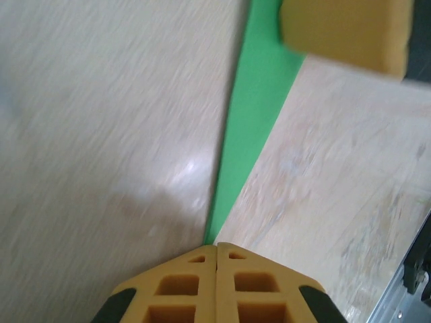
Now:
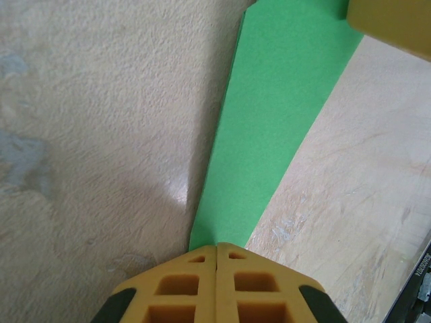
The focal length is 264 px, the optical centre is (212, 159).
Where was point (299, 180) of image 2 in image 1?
[304, 106]
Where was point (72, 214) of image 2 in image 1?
[46, 135]
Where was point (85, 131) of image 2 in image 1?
[42, 34]
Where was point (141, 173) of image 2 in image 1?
[120, 89]
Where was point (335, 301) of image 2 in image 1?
[352, 240]
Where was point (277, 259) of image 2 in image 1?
[288, 194]
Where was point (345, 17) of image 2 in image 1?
moved
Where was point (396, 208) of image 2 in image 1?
[411, 143]
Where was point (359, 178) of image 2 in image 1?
[370, 108]
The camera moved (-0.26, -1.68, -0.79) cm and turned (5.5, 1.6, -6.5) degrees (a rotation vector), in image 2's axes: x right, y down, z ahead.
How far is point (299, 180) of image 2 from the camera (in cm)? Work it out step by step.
Same point in image 1: (304, 106)
Lens distortion: small
Without the rotation = (304, 106) rotated by (-5.5, -1.6, 6.5) degrees = (299, 142)
Parallax in y = 142 - 180 = -38 px
Pixels from centre = 142 - 159 = -17 px
Depth = (focal length * move down - pixels from centre * move ahead) / parallax = (264 * (-1.68) - (-17) * (-0.79)) / (-38) = (-443.52 - 13.43) / (-38) = -456.95 / (-38) = 12.0 cm
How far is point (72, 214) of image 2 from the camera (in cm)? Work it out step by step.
Same point in image 1: (46, 135)
Lens distortion: small
Without the rotation = (46, 135) rotated by (-5.5, -1.6, 6.5) degrees = (39, 141)
Parallax in y = 141 - 214 = -73 px
Pixels from centre = 141 - 159 = -18 px
Depth = (focal length * move down - pixels from centre * move ahead) / parallax = (264 * (-1.68) - (-18) * (-0.79)) / (-73) = (-443.52 - 14.22) / (-73) = -457.74 / (-73) = 6.3 cm
